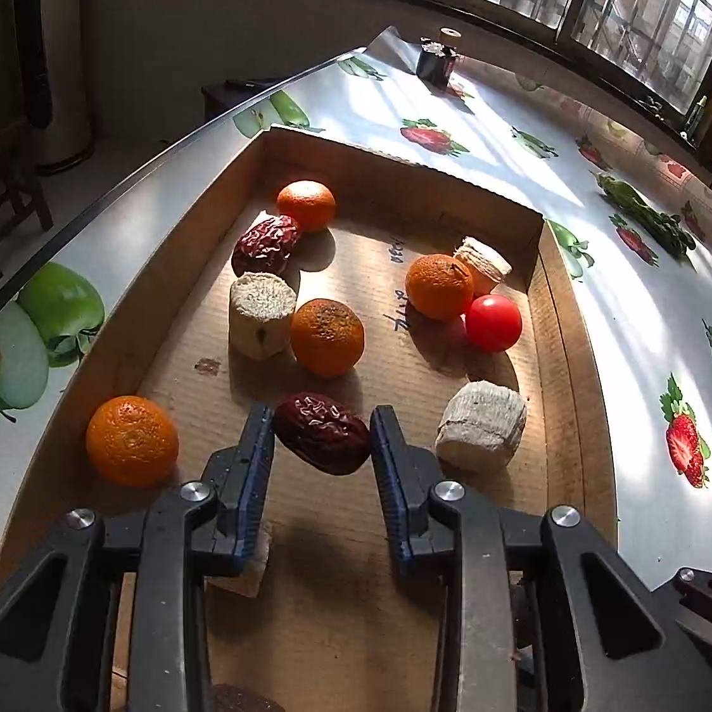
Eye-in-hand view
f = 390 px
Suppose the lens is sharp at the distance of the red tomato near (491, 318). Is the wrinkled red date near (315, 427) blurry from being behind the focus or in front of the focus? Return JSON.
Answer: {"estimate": "in front of the focus"}
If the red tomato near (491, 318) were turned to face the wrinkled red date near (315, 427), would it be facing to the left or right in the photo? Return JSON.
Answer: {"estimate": "left"}
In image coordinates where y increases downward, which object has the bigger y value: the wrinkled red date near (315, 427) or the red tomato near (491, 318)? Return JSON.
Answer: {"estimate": "the wrinkled red date"}
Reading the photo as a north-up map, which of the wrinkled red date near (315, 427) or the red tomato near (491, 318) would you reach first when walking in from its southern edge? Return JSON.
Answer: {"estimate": "the wrinkled red date"}
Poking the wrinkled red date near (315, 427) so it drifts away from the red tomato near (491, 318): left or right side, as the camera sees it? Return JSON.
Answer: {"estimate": "right"}
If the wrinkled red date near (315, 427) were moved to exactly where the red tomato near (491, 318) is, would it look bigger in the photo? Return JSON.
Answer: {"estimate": "no"}
